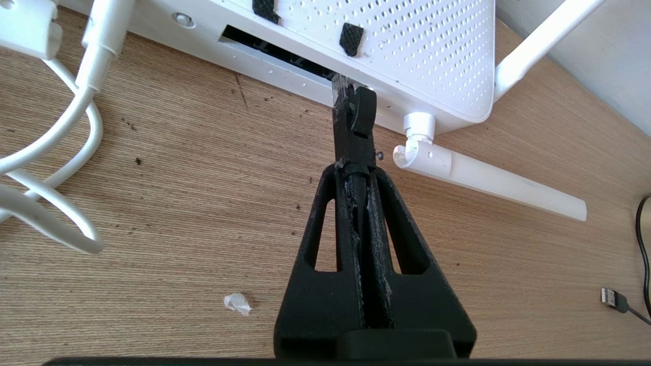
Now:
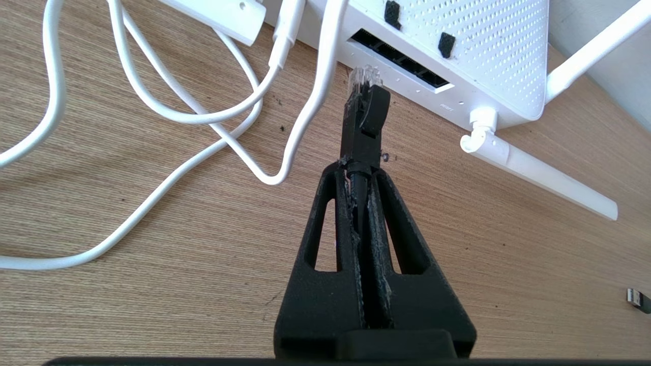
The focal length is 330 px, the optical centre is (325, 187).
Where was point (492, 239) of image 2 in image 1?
[442, 261]
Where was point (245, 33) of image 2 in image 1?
[24, 41]
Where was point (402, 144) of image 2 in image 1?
[318, 161]
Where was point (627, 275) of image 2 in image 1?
[600, 274]
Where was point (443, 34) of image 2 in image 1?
[346, 26]
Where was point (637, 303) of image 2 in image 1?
[611, 303]
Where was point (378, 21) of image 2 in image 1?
[244, 13]
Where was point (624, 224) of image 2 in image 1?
[596, 219]
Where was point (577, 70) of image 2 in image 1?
[529, 58]
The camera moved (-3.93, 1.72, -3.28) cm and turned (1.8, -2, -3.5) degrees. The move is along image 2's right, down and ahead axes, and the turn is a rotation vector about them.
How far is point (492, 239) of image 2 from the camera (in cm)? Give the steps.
In image 1: (442, 261)
Lens distortion: small
With the camera's turn undone = (442, 261) rotated by (-1.8, 2, 3.5) degrees = (451, 281)
Disparity in y = 281 − 239 = 42 px
Pixels from centre = 281 − 187 = 94 px
Depth = (focal length × move down − pixels from centre × move ahead) / disparity = (330 × 1.72 − 94 × (-3.28)) / 42 = (567.6 − (-308.32)) / 42 = 875.92 / 42 = 20.9 cm
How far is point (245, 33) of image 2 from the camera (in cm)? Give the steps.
In image 1: (24, 41)
Lens distortion: small
With the camera's turn undone = (24, 41) rotated by (-1.8, 2, 3.5) degrees = (57, 40)
Disparity in x = 57 − 245 = -188 px
Pixels from centre = 57 − 325 = -268 px
Depth = (focal length × move right − pixels from centre × move ahead) / disparity = (330 × (-3.93) − (-268) × (-3.28)) / (-188) = (-1296.9 − 879.04) / (-188) = -2175.94 / (-188) = 11.6 cm
